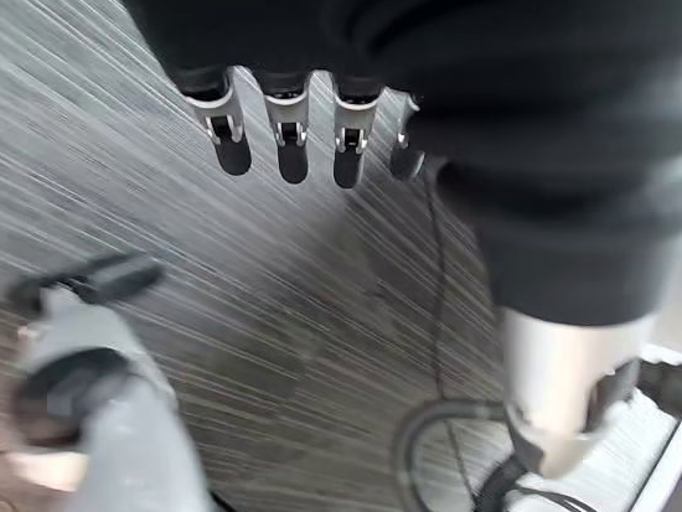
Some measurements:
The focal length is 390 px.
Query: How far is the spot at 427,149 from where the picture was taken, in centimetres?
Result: 7.5
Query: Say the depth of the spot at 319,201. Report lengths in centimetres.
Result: 76.7
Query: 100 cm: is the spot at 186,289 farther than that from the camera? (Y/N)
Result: N
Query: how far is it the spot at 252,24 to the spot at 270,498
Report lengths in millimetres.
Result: 1050
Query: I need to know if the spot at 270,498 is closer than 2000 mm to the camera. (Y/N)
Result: Y
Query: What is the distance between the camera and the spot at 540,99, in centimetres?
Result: 5.4
